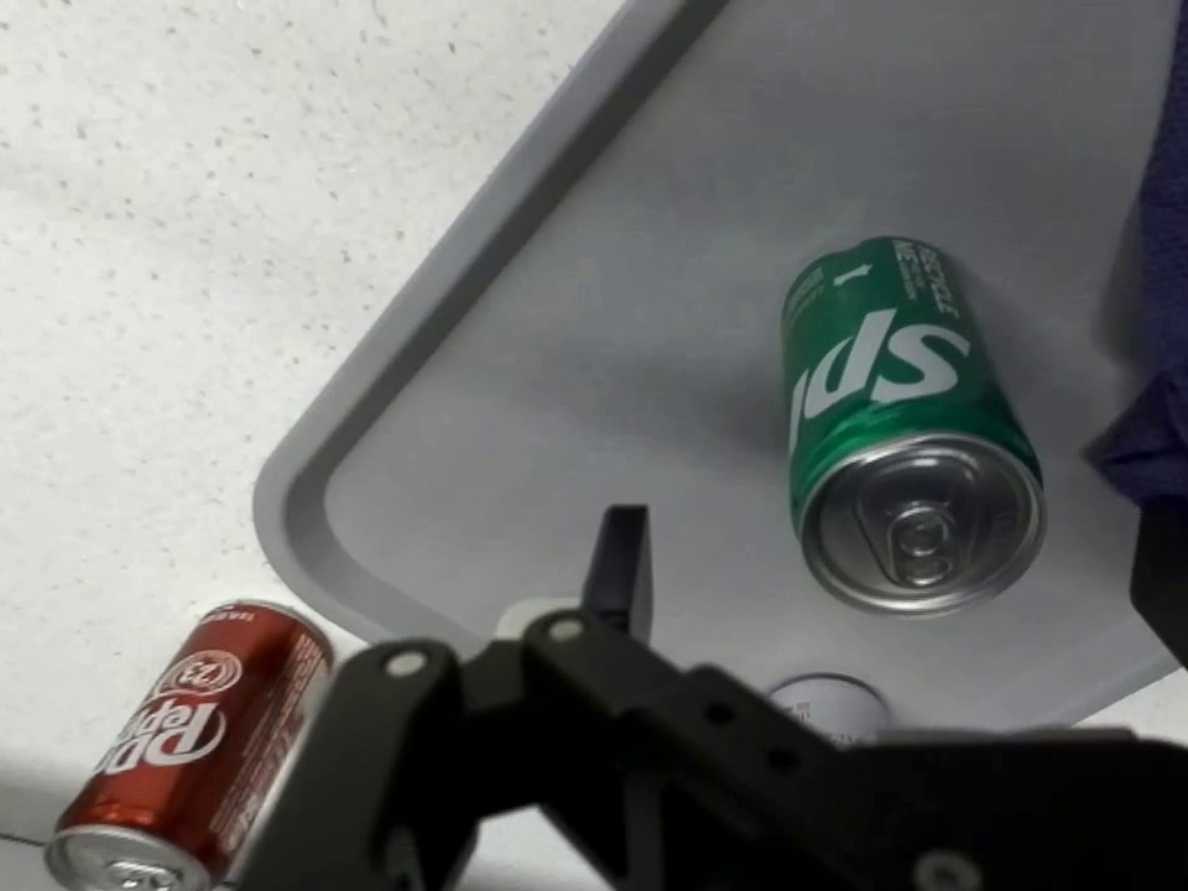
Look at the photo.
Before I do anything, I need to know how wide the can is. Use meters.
0.051 m

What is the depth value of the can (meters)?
0.209 m

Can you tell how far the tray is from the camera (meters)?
0.282 m

